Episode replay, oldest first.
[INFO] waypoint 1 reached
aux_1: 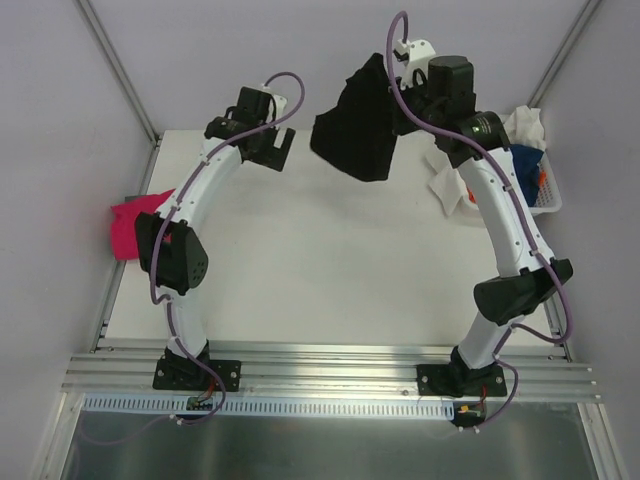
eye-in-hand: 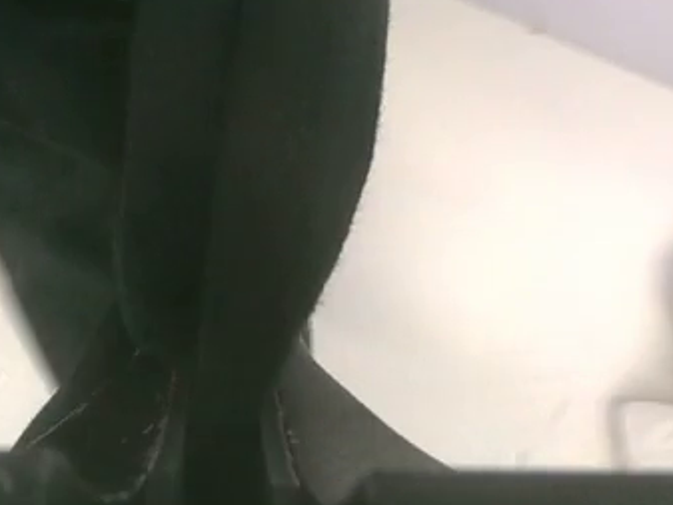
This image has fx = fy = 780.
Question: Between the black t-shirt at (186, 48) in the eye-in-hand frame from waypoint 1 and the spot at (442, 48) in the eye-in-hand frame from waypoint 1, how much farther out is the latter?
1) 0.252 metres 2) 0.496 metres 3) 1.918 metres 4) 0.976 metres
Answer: 2

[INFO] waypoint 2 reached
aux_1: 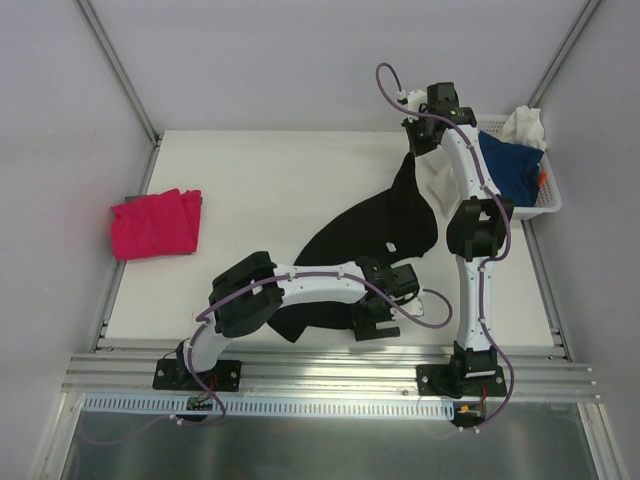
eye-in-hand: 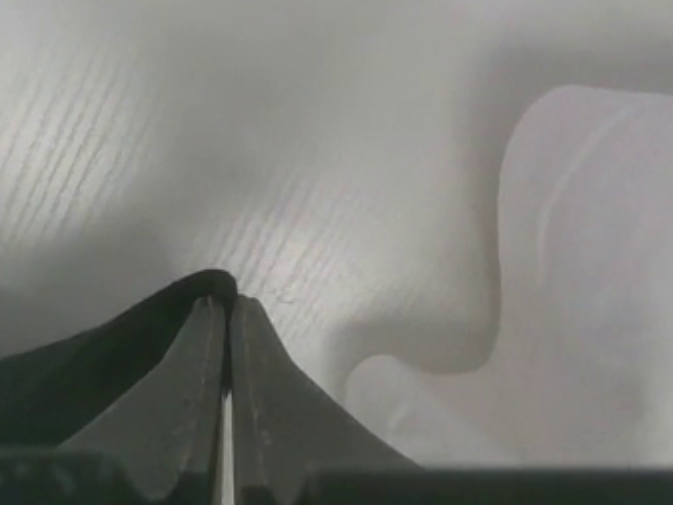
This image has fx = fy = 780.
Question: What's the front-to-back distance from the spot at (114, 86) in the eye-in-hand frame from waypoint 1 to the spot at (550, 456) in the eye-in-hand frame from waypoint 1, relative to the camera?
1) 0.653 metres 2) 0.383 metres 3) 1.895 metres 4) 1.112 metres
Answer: 2

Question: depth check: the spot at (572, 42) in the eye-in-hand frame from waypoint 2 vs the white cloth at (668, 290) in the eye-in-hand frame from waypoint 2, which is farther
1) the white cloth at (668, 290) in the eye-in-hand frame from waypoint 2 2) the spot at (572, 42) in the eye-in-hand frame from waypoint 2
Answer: 2

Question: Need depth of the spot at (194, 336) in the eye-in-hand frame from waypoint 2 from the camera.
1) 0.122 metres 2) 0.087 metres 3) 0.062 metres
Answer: 1

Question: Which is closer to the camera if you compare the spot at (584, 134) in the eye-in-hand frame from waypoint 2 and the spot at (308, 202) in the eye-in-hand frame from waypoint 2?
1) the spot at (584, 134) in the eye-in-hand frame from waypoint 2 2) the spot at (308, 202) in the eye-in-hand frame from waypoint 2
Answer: 1

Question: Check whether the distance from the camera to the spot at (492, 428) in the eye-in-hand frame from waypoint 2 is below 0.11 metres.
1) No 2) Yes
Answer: 1

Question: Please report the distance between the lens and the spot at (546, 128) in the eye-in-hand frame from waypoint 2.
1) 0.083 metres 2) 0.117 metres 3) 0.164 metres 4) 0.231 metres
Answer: 4

